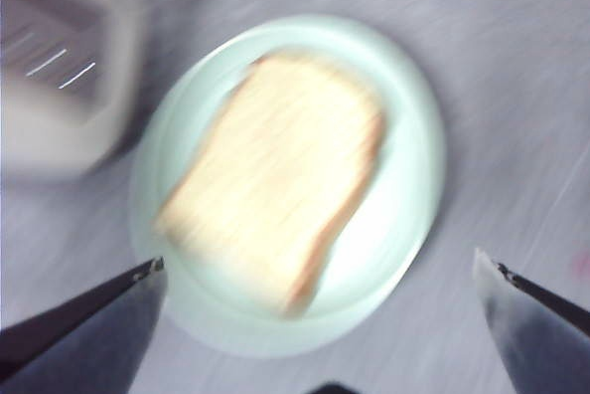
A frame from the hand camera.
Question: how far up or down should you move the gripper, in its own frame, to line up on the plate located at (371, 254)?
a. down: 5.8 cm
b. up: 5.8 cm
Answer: a

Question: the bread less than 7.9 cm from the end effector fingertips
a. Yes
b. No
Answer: b

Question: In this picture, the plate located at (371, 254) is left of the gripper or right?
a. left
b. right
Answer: b

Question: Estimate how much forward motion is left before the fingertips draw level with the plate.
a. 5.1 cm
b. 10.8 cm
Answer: b

